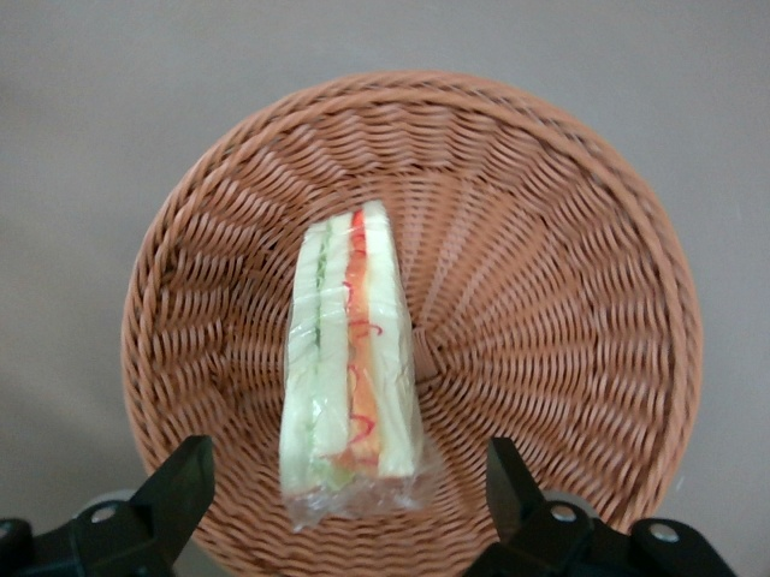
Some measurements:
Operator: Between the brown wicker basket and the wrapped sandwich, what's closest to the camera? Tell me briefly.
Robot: Going with the wrapped sandwich.
